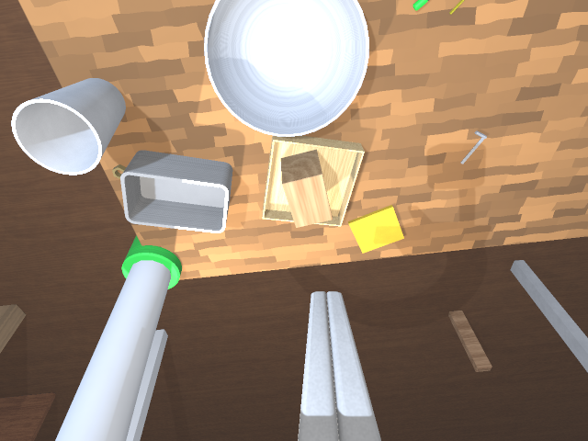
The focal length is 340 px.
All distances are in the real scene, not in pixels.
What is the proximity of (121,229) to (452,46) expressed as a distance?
1.582 meters

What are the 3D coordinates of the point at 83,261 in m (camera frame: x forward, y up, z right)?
(1.712, -0.205, -1.055)

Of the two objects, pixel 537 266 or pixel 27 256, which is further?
pixel 537 266

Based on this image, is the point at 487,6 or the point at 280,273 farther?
the point at 280,273

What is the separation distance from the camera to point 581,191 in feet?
1.712

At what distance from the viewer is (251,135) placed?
1.437 ft

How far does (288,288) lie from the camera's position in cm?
192.2

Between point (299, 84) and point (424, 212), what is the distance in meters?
0.279

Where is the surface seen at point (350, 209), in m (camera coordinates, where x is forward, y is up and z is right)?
(0.519, 0.017, 0.086)

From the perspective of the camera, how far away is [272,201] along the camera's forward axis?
499 millimetres

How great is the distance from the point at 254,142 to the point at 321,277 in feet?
4.929

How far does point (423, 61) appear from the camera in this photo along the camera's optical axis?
39.3cm

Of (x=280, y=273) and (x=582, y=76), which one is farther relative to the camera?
(x=280, y=273)

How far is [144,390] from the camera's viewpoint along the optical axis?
1791mm

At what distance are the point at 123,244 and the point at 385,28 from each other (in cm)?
162.0

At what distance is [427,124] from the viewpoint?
44.1cm

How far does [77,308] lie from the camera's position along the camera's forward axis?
192.7cm
